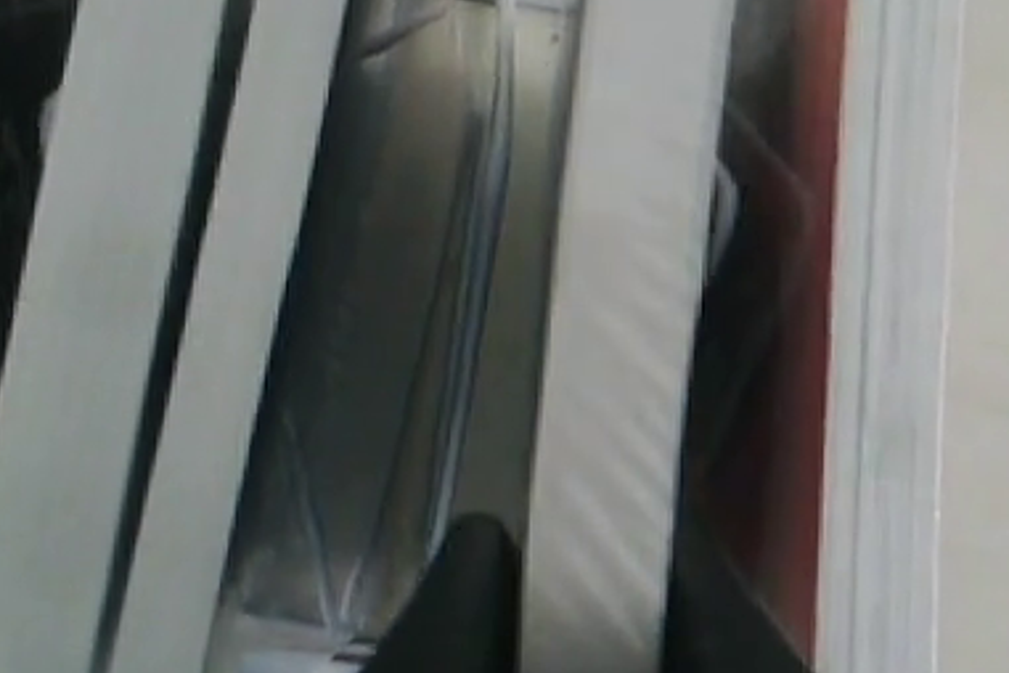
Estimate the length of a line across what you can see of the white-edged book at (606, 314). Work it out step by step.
Actual size ≈ 1.1 cm
Endpoints: (549, 309), (694, 323)
Apparent size = √((694 − 549)² + (323 − 309)²) = 146 px
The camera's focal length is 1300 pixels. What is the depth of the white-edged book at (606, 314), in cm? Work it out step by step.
Depth = focal length × actual size ÷ apparent size = 1300 × 1.1 ÷ 146 = 9.8 cm
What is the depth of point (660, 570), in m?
0.10
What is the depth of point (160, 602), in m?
0.16
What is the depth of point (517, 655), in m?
0.10
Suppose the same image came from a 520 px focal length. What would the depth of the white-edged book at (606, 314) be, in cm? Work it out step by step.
Depth = focal length × actual size ÷ apparent size = 520 × 1.1 ÷ 146 = 3.9 cm
